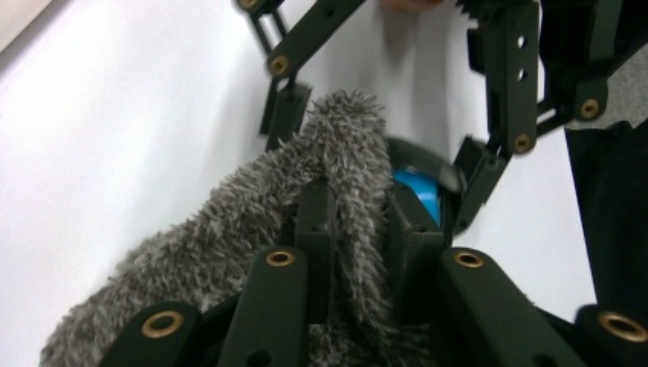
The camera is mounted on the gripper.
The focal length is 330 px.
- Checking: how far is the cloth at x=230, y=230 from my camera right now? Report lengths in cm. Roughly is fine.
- 10 cm, roughly.
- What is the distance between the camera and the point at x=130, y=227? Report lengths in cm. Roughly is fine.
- The camera is 14 cm from the point at x=130, y=227.
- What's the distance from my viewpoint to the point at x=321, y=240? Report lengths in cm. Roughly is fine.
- It's roughly 8 cm from the lens.
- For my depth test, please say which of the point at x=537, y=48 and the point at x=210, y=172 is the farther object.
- The point at x=210, y=172 is deeper.
